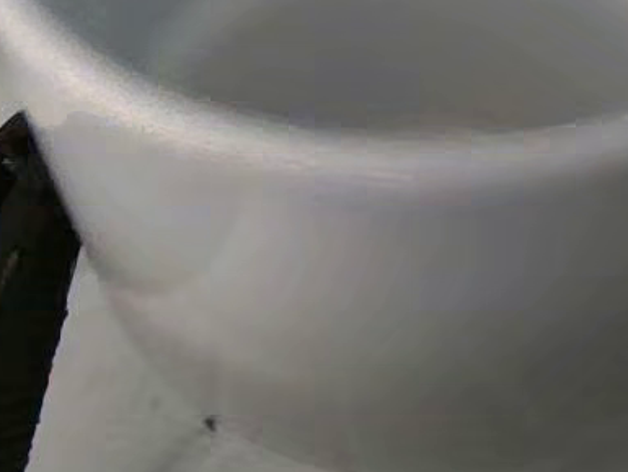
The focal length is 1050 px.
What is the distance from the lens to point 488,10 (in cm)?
12.6

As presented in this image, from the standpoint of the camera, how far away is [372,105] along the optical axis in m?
0.128

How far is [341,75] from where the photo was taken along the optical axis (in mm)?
126

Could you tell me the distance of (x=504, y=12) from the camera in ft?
0.412

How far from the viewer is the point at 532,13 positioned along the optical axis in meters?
0.125
